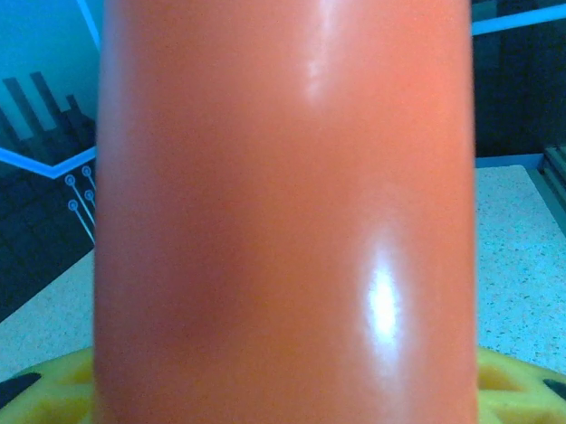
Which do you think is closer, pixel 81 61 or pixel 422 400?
pixel 422 400

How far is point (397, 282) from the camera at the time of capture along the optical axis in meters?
0.046

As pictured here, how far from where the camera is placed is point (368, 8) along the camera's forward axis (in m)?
0.047

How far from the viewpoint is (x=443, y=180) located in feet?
0.161

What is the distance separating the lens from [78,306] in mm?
485

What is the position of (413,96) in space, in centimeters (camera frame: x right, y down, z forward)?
(1.8, -1.6, 4.8)

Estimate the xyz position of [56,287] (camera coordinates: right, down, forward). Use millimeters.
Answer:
(-350, 118, 540)

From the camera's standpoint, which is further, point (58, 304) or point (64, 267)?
point (64, 267)

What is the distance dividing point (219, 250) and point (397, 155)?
2.7 cm

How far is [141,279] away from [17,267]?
1.966 ft

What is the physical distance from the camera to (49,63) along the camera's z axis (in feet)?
1.861

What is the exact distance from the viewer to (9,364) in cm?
41.1

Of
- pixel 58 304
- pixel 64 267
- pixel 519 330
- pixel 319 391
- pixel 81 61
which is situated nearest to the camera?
pixel 319 391

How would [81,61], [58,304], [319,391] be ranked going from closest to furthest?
[319,391], [58,304], [81,61]

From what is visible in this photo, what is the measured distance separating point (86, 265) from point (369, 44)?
0.643 metres

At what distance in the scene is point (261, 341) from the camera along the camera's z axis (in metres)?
0.044

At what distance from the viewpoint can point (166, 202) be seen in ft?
0.154

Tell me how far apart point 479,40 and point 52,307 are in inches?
29.46

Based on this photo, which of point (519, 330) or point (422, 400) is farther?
point (519, 330)

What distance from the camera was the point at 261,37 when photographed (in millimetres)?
46

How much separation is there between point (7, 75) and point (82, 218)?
241 mm

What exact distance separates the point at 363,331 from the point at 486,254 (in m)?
0.414

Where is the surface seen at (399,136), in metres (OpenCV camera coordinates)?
(0.016, -0.010, 0.047)
